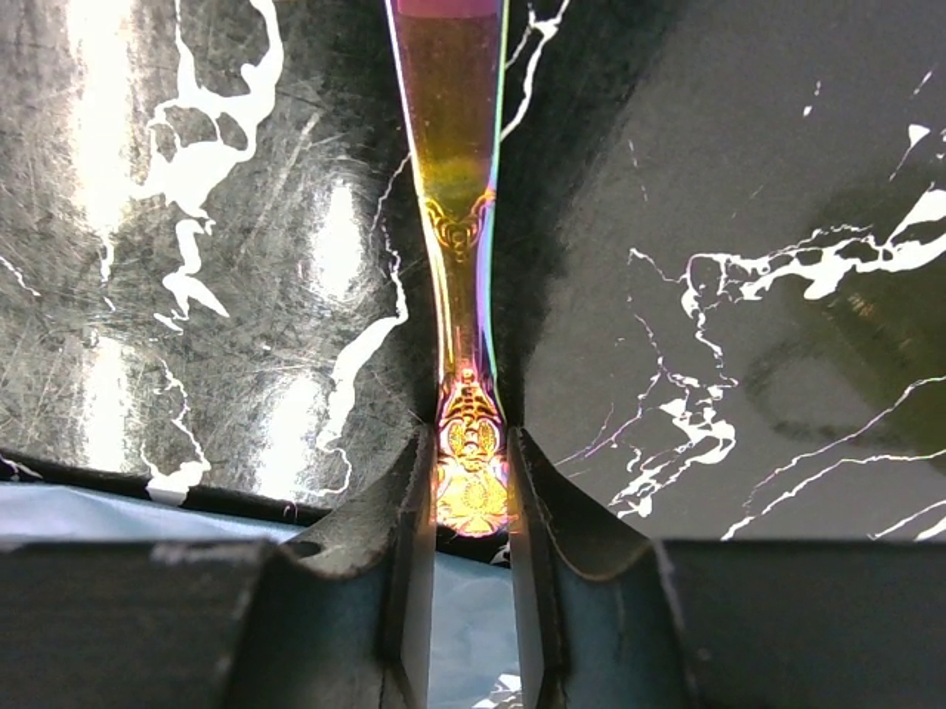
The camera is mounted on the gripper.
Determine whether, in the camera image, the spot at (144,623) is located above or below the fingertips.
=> below
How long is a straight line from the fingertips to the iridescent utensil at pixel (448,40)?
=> about 0.092 m
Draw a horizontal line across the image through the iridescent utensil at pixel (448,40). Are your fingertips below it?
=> yes
